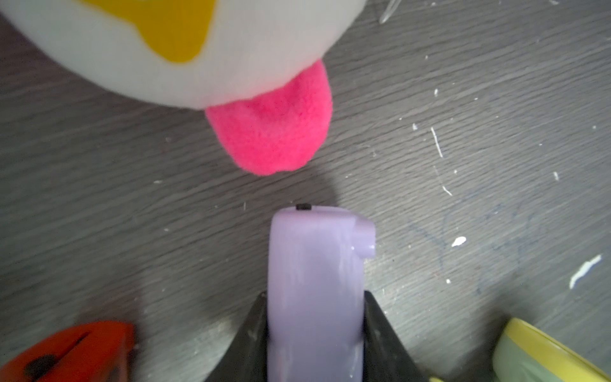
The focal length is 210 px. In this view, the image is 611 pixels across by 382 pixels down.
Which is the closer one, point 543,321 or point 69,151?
point 69,151

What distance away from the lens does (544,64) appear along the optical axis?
12.9 cm

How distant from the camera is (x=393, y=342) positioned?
0.07m

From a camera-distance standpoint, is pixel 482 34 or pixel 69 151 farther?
pixel 482 34

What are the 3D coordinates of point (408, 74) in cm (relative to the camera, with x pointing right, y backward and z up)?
(5.0, -11.0, 5.2)

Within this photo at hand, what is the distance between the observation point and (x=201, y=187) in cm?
9.3

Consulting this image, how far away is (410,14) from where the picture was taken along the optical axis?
0.352ft

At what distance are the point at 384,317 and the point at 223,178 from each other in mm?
82

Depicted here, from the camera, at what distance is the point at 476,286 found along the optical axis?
0.427ft

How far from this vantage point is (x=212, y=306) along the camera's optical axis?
9.7cm

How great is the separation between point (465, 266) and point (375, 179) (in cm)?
7.8

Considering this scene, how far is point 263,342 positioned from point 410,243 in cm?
8.6

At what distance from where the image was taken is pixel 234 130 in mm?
61

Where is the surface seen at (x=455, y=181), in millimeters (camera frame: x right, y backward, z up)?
(81, -121, 1)

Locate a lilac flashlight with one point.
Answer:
(314,265)

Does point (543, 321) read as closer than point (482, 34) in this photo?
No

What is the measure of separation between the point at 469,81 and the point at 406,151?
5.3cm

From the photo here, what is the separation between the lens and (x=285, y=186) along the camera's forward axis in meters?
0.10
